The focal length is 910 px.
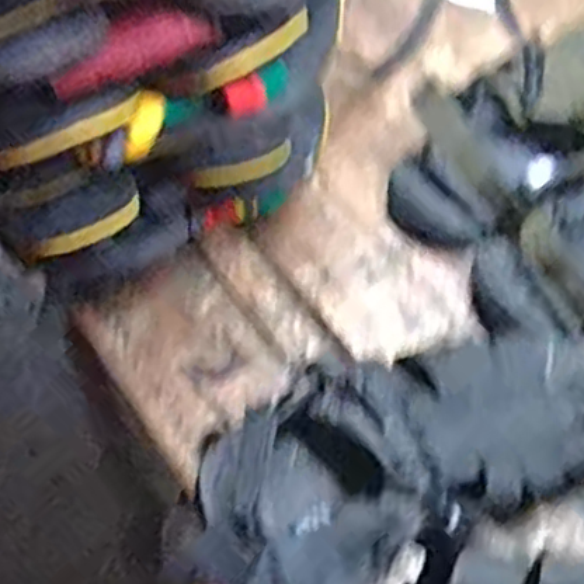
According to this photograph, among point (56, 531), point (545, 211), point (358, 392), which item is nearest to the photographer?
point (358, 392)

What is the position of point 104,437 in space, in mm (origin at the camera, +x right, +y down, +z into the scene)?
(-275, 213, 1337)

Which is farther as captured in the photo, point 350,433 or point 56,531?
point 56,531

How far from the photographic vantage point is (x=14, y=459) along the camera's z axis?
52.07 inches

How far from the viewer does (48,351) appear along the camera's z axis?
1.374 metres

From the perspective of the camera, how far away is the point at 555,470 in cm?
52.2

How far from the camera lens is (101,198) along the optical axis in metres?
0.568

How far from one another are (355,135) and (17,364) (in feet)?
2.697

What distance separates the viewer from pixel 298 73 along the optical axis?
0.566 m

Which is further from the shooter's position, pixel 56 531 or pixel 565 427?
pixel 56 531

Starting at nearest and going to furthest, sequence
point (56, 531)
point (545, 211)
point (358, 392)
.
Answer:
point (358, 392) < point (545, 211) < point (56, 531)

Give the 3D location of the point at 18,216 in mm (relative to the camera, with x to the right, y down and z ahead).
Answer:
(-168, -46, 563)

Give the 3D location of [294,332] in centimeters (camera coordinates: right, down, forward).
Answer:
(0.1, 2.8, 63.6)

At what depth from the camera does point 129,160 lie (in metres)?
0.537

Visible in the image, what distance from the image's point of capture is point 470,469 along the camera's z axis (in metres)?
0.509

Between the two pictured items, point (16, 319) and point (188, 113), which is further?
point (16, 319)

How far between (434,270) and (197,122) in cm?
20.9

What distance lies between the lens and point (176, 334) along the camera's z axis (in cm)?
63.2

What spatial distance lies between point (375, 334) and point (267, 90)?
183 mm

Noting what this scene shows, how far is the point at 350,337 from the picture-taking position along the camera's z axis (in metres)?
0.630

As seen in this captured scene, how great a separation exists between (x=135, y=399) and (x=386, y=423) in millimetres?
197

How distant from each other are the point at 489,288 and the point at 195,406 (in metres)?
0.215

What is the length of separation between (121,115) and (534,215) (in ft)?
0.928
